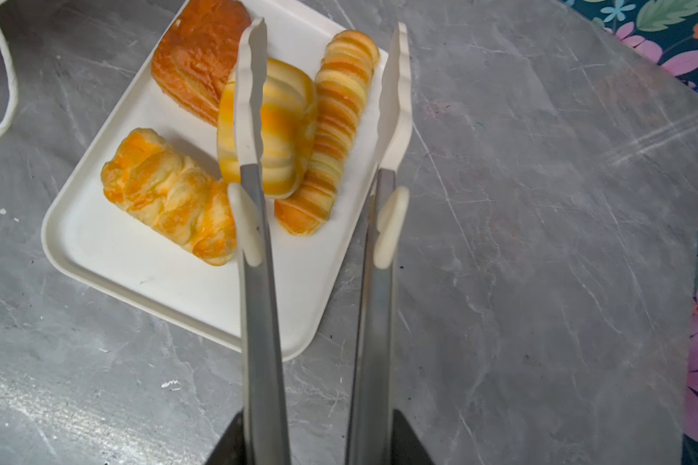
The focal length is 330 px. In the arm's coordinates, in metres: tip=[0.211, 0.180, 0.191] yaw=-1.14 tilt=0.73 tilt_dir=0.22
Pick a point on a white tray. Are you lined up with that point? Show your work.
White tray: at (139, 269)
Going straight down, the gripper lands at: (312, 427)
Error right in the picture ≈ -0.106 m
Error up in the picture ≈ 0.067 m
Picture right, in the arm's axes = (cos(yaw), sin(yaw)) = (cos(-1.14), sin(-1.14)) = (0.418, -0.909)
Picture up, in the arm's axes = (-sin(yaw), cos(yaw)) = (0.909, 0.418)
Move = error right × picture right + error up × picture up = -0.106 × (0.418, -0.909) + 0.067 × (0.909, 0.418) = (0.017, 0.124) m
New position = tip + move = (0.211, 0.180) + (0.017, 0.124) = (0.228, 0.304) m
Length of the move = √(0.017² + 0.124²) = 0.125 m
Lined up (within 0.02 m)? 0.125 ≥ 0.02, so no
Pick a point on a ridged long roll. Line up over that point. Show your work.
Ridged long roll: at (338, 123)
Going straight down, the gripper lands at: (312, 427)
Error right in the picture ≈ 0.052 m
Error up in the picture ≈ 0.189 m
Picture right, in the arm's axes = (cos(yaw), sin(yaw)) = (cos(-1.14), sin(-1.14)) = (0.418, -0.909)
Picture up, in the arm's axes = (-sin(yaw), cos(yaw)) = (0.909, 0.418)
Move = error right × picture right + error up × picture up = 0.052 × (0.418, -0.909) + 0.189 × (0.909, 0.418) = (0.194, 0.032) m
New position = tip + move = (0.211, 0.180) + (0.194, 0.032) = (0.405, 0.212) m
Length of the move = √(0.194² + 0.032²) = 0.197 m
Lined up before the move (within 0.02 m)? 0.197 ≥ 0.02, so no
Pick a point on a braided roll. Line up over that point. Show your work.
Braided roll: at (170, 194)
Going straight down, the gripper lands at: (312, 427)
Error right in the picture ≈ -0.077 m
Error up in the picture ≈ 0.112 m
Picture right, in the arm's axes = (cos(yaw), sin(yaw)) = (cos(-1.14), sin(-1.14)) = (0.418, -0.909)
Picture up, in the arm's axes = (-sin(yaw), cos(yaw)) = (0.909, 0.418)
Move = error right × picture right + error up × picture up = -0.077 × (0.418, -0.909) + 0.112 × (0.909, 0.418) = (0.070, 0.117) m
New position = tip + move = (0.211, 0.180) + (0.070, 0.117) = (0.281, 0.297) m
Length of the move = √(0.070² + 0.117²) = 0.136 m
Lined up before the move (within 0.02 m)? 0.136 ≥ 0.02, so no
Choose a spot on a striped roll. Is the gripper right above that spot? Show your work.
Striped roll: at (285, 127)
Going straight down, the gripper lands at: (312, 427)
Error right in the picture ≈ 0.001 m
Error up in the picture ≈ 0.153 m
Picture right, in the arm's axes = (cos(yaw), sin(yaw)) = (cos(-1.14), sin(-1.14)) = (0.418, -0.909)
Picture up, in the arm's axes = (-sin(yaw), cos(yaw)) = (0.909, 0.418)
Move = error right × picture right + error up × picture up = 0.001 × (0.418, -0.909) + 0.153 × (0.909, 0.418) = (0.139, 0.063) m
New position = tip + move = (0.211, 0.180) + (0.139, 0.063) = (0.350, 0.243) m
Length of the move = √(0.139² + 0.063²) = 0.153 m
Lined up (within 0.02 m)? 0.153 ≥ 0.02, so no
